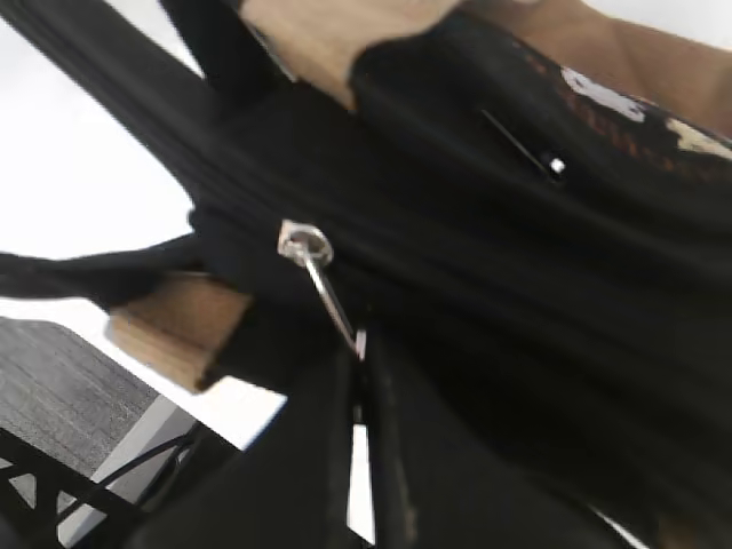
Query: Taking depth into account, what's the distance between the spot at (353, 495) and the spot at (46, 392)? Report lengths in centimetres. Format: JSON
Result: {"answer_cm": 119.6}
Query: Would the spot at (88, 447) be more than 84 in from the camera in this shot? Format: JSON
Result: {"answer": false}
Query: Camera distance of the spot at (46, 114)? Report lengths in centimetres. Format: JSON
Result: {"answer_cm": 34.0}
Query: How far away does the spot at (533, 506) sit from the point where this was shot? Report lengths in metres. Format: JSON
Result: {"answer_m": 0.061}
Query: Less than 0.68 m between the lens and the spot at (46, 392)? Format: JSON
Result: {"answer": false}
